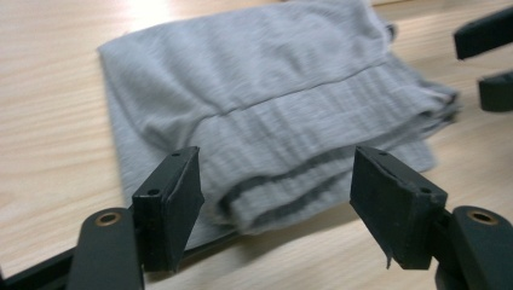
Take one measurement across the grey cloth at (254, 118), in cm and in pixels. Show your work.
Real span ≈ 23.1 cm
Edges: (117, 150), (425, 80)
Span in the image = sqrt((425 - 117)^2 + (150 - 80)^2) = 316 px
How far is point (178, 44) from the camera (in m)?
0.196
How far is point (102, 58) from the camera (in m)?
0.206
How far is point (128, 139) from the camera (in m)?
0.169
